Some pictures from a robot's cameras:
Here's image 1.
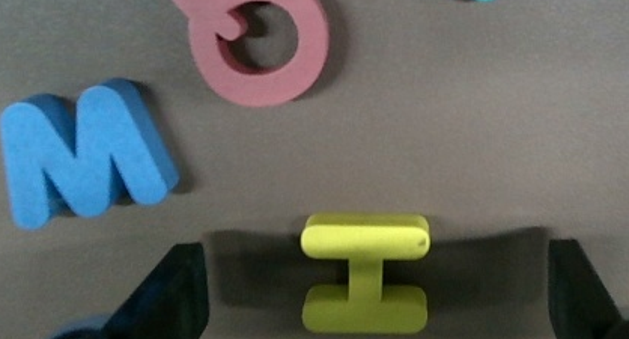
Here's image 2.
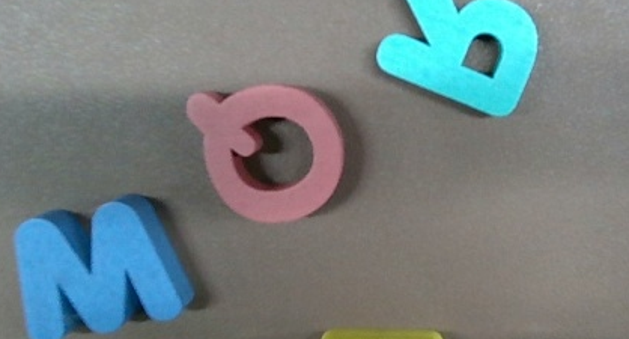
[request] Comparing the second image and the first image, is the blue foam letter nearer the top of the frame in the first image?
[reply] yes
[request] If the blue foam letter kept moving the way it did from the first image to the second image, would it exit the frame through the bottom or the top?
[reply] the bottom
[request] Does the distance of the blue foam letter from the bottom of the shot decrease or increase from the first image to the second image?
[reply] decrease
